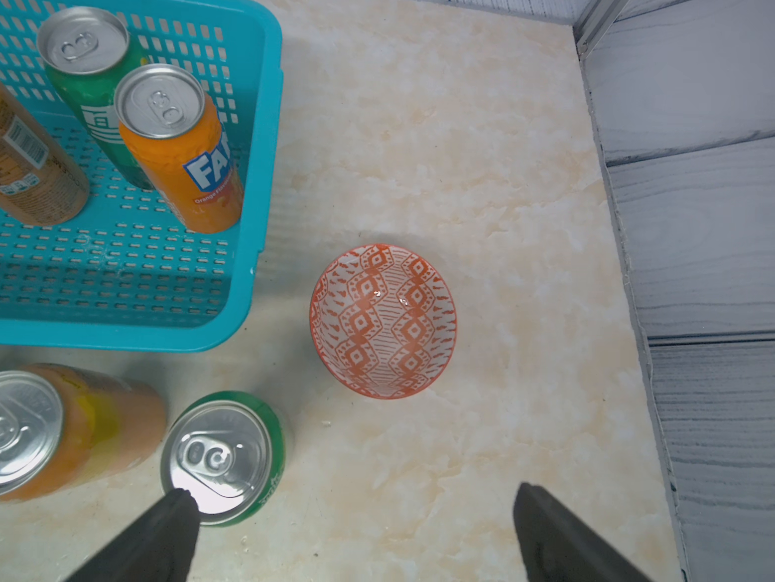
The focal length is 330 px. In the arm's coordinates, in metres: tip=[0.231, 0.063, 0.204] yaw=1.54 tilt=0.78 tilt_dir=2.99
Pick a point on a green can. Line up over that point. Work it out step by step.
Green can: pixel (223, 452)
Going straight down, the gripper lands at: (333, 442)
Gap right in the picture ≈ -0.061 m
Gap up in the picture ≈ 0.002 m
Picture right, in the arm's axes = (cos(yaw), sin(yaw)) = (cos(1.54), sin(1.54)) = (0.031, 1.000)
Picture up, in the arm's axes = (-sin(yaw), cos(yaw)) = (-1.000, 0.031)
Move = gap right · picture right + gap up · picture up = -0.061 · (0.031, 1.000) + 0.002 · (-1.000, 0.031) = (-0.004, -0.061) m
Target = tip + move = (0.231, 0.063) + (-0.004, -0.061) = (0.227, 0.002) m
Length of the move = √((-0.004)² + (-0.061)²) = 0.061 m
Lined up before the move (within 0.02 m)? 0.061 ≥ 0.02, so no
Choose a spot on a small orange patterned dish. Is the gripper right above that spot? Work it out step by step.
Small orange patterned dish: pixel (382, 316)
Going straight down, the gripper lands at: (333, 442)
Gap right in the picture ≈ 0.041 m
Gap up in the picture ≈ 0.098 m
Picture right, in the arm's axes = (cos(yaw), sin(yaw)) = (cos(1.54), sin(1.54)) = (0.031, 1.000)
Picture up, in the arm's axes = (-sin(yaw), cos(yaw)) = (-1.000, 0.031)
Move = gap right · picture right + gap up · picture up = 0.041 · (0.031, 1.000) + 0.098 · (-1.000, 0.031) = (-0.097, 0.044) m
Target = tip + move = (0.231, 0.063) + (-0.097, 0.044) = (0.134, 0.107) m
Length of the move = √((-0.097)² + 0.044²) = 0.107 m
Lined up (within 0.02 m)? 0.107 ≥ 0.02, so no
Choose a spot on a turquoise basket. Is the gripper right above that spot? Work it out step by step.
Turquoise basket: pixel (113, 279)
Going straight down, the gripper lands at: (333, 442)
Gap right in the picture ≈ -0.196 m
Gap up in the picture ≈ 0.124 m
Picture right, in the arm's axes = (cos(yaw), sin(yaw)) = (cos(1.54), sin(1.54)) = (0.031, 1.000)
Picture up, in the arm's axes = (-sin(yaw), cos(yaw)) = (-1.000, 0.031)
Move = gap right · picture right + gap up · picture up = -0.196 · (0.031, 1.000) + 0.124 · (-1.000, 0.031) = (-0.130, -0.192) m
Target = tip + move = (0.231, 0.063) + (-0.130, -0.192) = (0.101, -0.129) m
Length of the move = √((-0.130)² + (-0.192)²) = 0.232 m
Lined up (within 0.02 m)? 0.232 ≥ 0.02, so no
